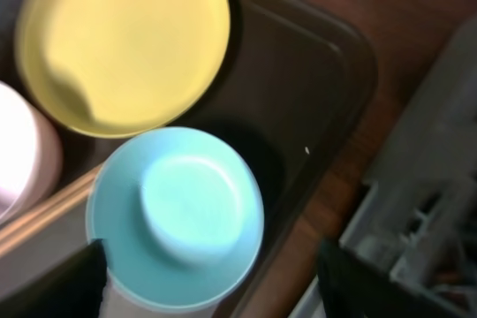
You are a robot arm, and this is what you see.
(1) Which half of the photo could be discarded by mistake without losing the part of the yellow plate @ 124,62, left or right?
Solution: Right.
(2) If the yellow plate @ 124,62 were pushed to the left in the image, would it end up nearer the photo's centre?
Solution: No.
